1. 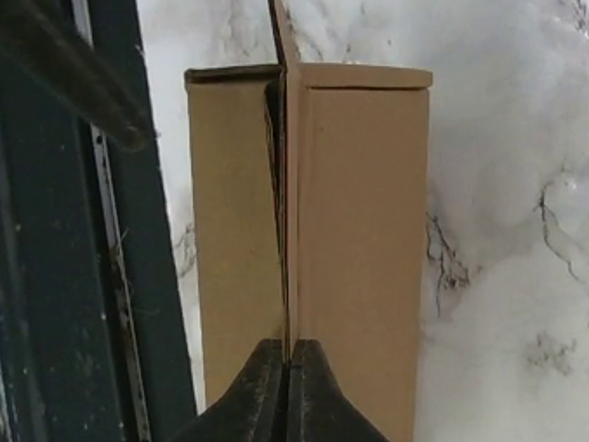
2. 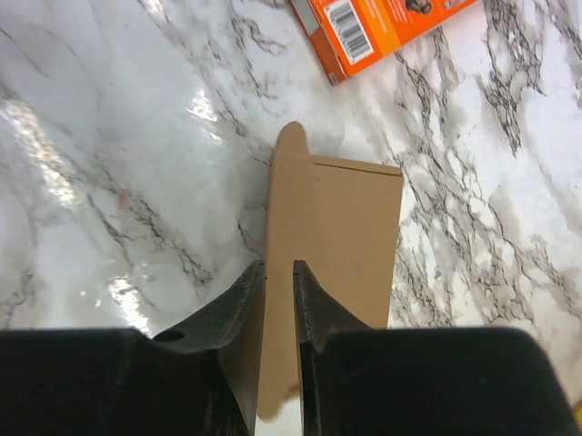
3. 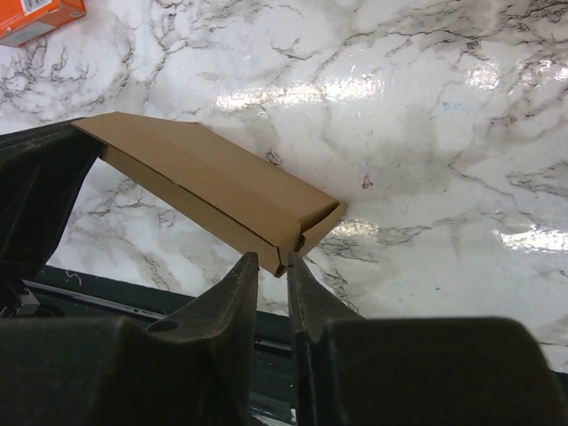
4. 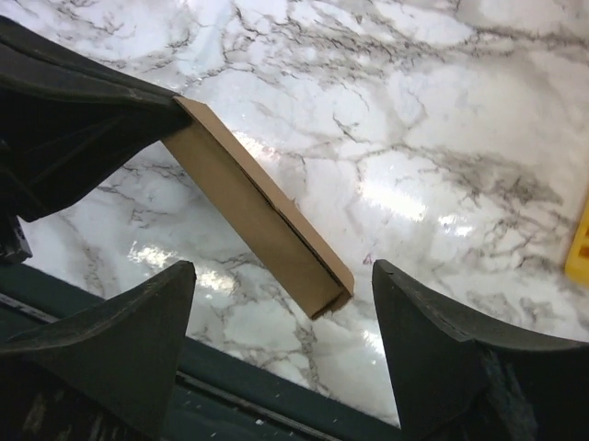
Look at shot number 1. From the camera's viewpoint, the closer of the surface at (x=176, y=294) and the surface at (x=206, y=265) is the surface at (x=206, y=265).
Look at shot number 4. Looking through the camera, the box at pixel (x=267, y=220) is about 183 millimetres away.
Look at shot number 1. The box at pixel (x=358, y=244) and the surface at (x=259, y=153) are 37 millimetres apart.
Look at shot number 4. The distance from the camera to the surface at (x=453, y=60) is 272 millimetres.
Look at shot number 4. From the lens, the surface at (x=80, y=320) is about 89 millimetres away.
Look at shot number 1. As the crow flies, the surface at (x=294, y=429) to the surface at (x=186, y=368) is 199 millimetres.
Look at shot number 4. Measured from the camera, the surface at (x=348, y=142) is 273 millimetres away.
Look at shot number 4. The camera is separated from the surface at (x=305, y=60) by 273 millimetres.
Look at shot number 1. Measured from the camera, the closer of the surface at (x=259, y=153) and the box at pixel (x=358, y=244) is the surface at (x=259, y=153).
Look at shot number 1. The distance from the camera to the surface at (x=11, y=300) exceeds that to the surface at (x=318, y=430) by 226 millimetres.
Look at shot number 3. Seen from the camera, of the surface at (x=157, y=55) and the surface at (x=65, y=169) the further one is the surface at (x=157, y=55).
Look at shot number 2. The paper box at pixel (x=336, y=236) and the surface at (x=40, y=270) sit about 169 millimetres from each other.
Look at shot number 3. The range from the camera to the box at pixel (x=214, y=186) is 170 millimetres.
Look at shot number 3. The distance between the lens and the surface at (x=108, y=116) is 192 millimetres.
